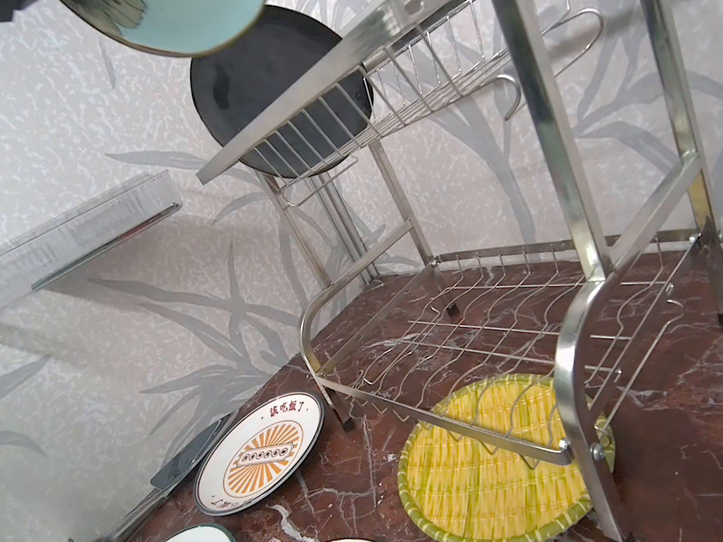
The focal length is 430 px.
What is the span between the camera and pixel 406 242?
0.88 m

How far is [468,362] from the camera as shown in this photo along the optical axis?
528mm

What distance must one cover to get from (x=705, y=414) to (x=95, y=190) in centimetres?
81.6

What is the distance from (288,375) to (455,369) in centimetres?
33.0

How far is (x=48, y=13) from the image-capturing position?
673 mm

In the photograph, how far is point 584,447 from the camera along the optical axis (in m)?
0.25

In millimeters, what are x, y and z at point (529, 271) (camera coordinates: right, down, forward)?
(237, 5, 639)

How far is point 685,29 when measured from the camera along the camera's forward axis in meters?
0.46

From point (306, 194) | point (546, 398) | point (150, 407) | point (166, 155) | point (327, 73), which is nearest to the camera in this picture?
point (327, 73)

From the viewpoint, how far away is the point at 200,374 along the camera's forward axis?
77.4 cm

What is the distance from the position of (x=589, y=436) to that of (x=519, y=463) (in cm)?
12.8

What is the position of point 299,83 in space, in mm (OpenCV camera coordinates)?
(-37, -99, 254)

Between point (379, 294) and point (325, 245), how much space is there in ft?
0.59

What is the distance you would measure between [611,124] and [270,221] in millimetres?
589

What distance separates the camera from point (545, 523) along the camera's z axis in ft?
0.97

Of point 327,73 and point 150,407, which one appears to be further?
point 150,407

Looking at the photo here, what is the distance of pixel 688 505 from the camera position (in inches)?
11.31

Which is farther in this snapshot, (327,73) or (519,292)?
(519,292)

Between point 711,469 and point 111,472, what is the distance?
78.4cm

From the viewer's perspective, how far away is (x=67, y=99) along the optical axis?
2.228 feet

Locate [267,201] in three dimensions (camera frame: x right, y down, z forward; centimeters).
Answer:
(-19.6, -12.8, 87.8)

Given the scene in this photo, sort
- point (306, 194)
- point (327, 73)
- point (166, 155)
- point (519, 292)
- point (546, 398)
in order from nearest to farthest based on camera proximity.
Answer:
1. point (327, 73)
2. point (546, 398)
3. point (519, 292)
4. point (166, 155)
5. point (306, 194)

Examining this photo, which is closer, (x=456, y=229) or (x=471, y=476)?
(x=471, y=476)
